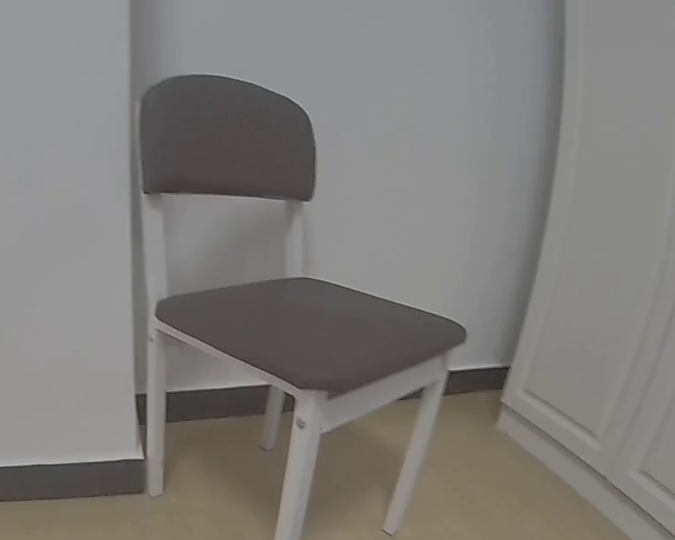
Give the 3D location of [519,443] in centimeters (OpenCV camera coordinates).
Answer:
(55.1, 46.4, 128.8)

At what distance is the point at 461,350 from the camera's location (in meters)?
1.504

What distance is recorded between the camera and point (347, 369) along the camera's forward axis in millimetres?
509

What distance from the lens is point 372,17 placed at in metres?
1.132

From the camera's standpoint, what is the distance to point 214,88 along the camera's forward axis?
744mm

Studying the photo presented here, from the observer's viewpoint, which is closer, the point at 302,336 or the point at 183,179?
the point at 302,336

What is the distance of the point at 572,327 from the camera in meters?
1.175

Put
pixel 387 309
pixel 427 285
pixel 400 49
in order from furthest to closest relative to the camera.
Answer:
pixel 427 285 → pixel 400 49 → pixel 387 309

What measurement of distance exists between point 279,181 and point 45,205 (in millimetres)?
424

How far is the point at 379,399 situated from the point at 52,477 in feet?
2.075

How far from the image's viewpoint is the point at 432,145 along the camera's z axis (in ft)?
4.212

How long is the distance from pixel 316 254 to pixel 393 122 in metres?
0.394

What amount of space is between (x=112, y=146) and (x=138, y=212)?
0.380ft

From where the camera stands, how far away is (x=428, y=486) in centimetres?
102.1

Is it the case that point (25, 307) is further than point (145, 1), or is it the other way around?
point (145, 1)

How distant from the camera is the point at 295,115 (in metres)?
0.895

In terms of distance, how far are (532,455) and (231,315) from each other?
1038 mm

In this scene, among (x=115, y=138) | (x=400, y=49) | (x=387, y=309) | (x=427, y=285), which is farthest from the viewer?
(x=427, y=285)

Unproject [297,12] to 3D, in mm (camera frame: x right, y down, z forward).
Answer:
(-56, -598, 1043)

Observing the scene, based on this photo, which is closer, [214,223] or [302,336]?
[302,336]

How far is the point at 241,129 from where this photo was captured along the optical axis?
78.9 cm

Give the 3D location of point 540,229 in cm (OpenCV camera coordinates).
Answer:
(66.6, -14.9, 155.0)

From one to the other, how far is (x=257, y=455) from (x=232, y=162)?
2.167ft
